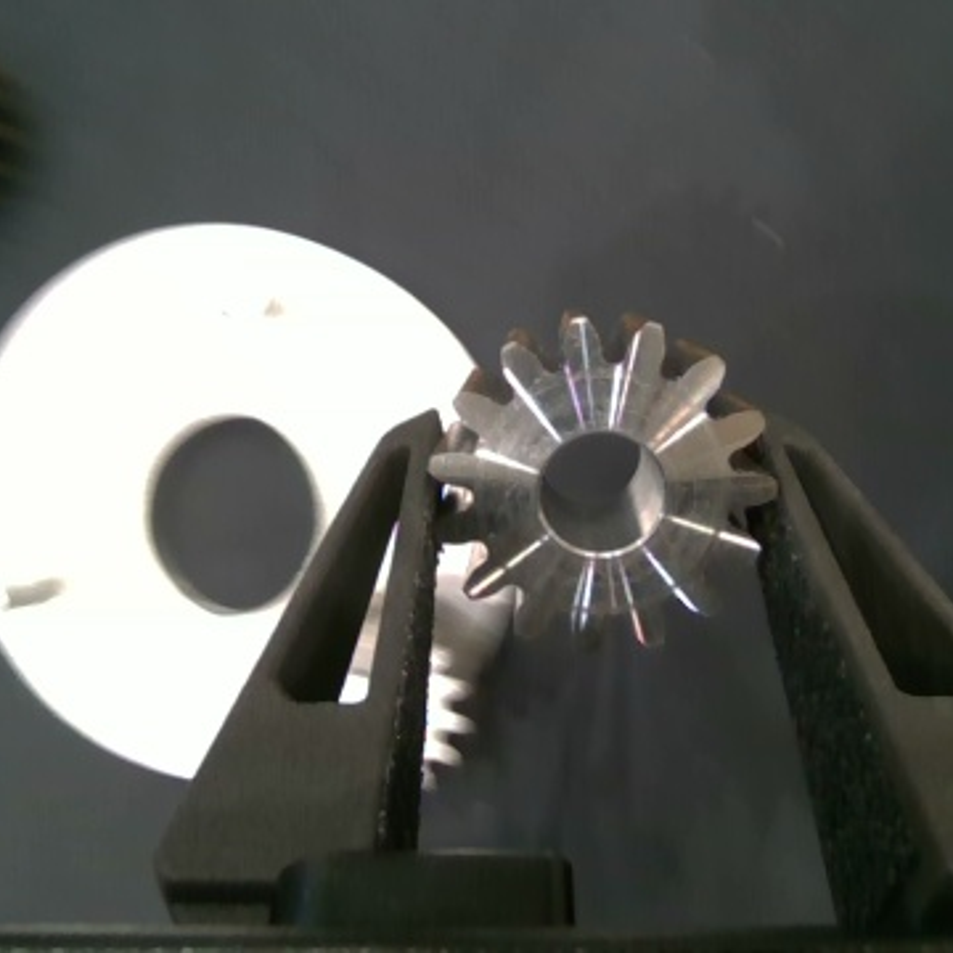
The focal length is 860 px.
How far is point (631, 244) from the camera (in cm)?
20.2
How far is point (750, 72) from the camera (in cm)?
19.6
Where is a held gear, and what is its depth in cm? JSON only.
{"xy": [607, 504], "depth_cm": 11.2}
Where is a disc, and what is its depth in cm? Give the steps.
Location: (86, 573)
Edge pixels: (15, 667), (321, 245)
Span in pixels = sqrt((321 - 15)^2 + (667 - 245)^2) = 521 px
True span: about 13.2 cm
Distance = focal length * true span / span in pixels = 860 * 13.2 / 521 = 21.8 cm
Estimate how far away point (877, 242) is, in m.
0.196
